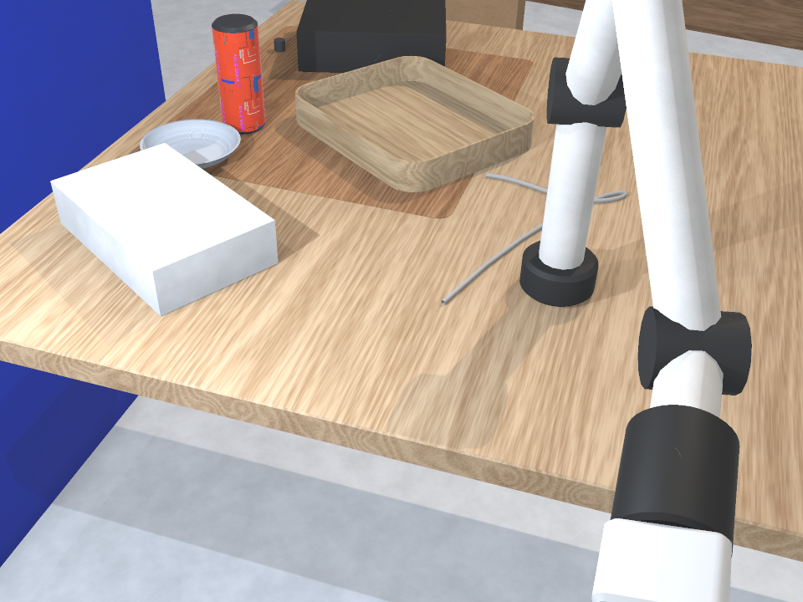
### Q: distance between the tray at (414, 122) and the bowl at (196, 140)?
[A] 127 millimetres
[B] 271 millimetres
[B]

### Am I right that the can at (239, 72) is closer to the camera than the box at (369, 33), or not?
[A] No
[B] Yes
[B]

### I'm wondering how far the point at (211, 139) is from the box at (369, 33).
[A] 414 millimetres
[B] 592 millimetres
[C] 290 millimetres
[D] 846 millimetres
[C]

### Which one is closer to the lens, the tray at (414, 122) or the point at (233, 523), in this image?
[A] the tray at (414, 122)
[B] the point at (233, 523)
[A]

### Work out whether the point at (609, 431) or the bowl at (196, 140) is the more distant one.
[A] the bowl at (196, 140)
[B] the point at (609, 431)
[A]

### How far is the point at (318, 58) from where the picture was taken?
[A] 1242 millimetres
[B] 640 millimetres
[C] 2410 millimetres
[A]

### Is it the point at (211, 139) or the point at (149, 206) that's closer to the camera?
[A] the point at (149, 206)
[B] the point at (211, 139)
[A]

